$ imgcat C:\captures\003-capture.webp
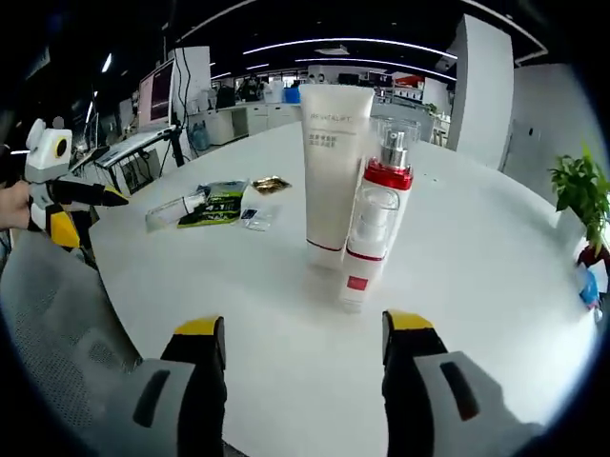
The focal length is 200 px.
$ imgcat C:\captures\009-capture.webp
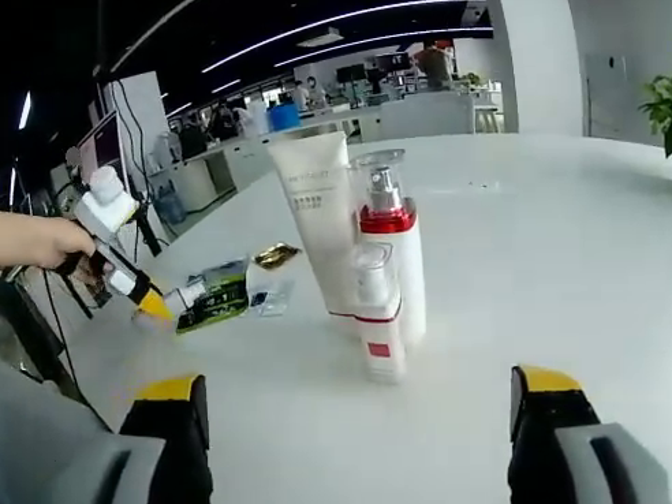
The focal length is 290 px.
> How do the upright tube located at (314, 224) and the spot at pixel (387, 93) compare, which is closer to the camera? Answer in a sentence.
Weighing the upright tube located at (314, 224) against the spot at pixel (387, 93) for camera distance, the nearer is the upright tube located at (314, 224).
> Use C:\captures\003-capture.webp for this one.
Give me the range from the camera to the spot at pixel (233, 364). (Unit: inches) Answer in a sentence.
The spot at pixel (233, 364) lies at roughly 5.4 inches from the camera.
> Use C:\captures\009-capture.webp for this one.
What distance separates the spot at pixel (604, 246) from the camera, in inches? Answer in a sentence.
The distance from the camera to the spot at pixel (604, 246) is 10.3 inches.
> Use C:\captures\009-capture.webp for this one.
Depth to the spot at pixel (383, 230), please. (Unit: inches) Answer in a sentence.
The camera is separated from the spot at pixel (383, 230) by 7.4 inches.
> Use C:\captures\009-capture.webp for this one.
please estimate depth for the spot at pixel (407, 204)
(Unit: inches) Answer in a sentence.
Along the camera's viewing axis, the spot at pixel (407, 204) is 7.7 inches out.
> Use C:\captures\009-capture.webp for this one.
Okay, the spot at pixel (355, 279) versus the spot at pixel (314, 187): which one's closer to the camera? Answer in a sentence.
Depth-wise, of the spot at pixel (355, 279) and the spot at pixel (314, 187), the nearer is the spot at pixel (355, 279).
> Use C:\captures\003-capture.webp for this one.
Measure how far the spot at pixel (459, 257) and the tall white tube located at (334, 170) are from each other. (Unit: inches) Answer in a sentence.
Between the spot at pixel (459, 257) and the tall white tube located at (334, 170), the distance is 9.3 inches.
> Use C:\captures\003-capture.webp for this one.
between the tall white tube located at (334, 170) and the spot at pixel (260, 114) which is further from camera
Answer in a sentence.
Of the tall white tube located at (334, 170) and the spot at pixel (260, 114), the one farther from the camera is the spot at pixel (260, 114).
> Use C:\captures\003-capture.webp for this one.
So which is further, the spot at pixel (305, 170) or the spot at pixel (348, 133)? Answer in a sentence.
Of the pair the spot at pixel (305, 170) and the spot at pixel (348, 133), the one farther out is the spot at pixel (305, 170).
